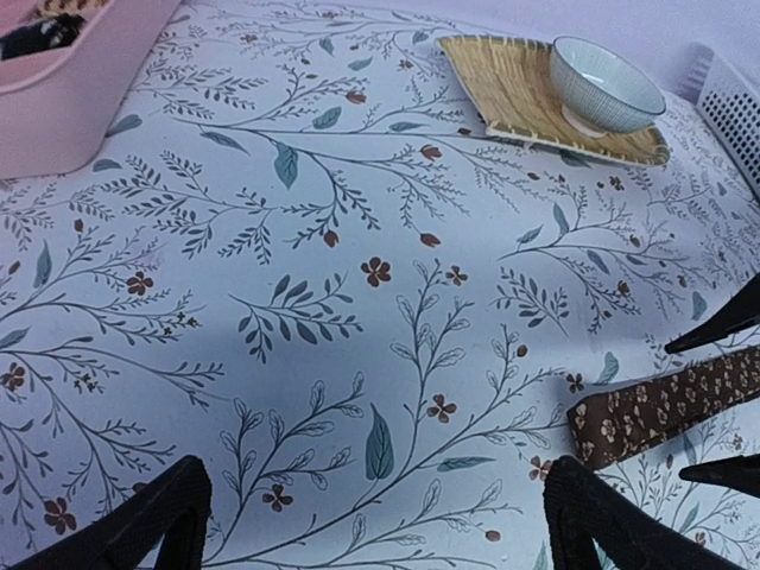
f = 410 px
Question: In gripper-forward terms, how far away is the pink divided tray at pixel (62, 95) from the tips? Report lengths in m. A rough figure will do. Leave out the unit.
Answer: 0.13

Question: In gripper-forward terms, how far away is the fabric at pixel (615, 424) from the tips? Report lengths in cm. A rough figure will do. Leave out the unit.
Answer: 7

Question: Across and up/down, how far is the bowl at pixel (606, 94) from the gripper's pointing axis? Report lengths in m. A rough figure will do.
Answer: right by 0.17, up by 0.11

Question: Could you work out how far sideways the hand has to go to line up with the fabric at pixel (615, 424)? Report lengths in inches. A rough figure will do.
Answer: right by 5

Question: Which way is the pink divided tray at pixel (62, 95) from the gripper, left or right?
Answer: left

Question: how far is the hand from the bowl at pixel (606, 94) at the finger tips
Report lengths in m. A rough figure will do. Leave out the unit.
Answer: 0.30

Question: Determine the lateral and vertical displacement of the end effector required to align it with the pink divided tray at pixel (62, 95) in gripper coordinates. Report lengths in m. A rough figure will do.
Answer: left by 0.18, up by 0.11

